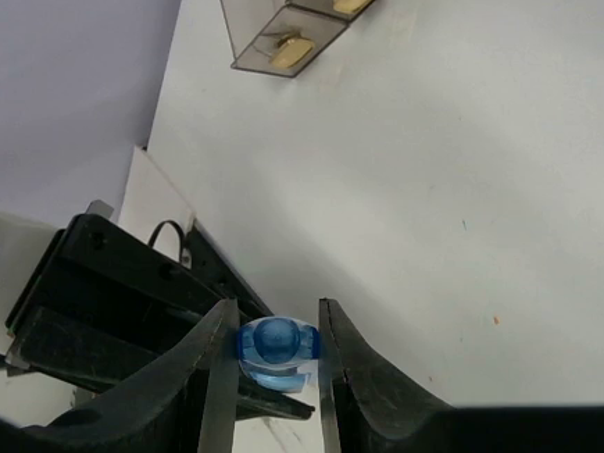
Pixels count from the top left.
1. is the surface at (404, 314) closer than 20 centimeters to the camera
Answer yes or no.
No.
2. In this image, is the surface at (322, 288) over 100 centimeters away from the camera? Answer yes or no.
No.
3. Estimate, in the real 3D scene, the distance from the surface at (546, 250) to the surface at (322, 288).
19.6 centimeters.
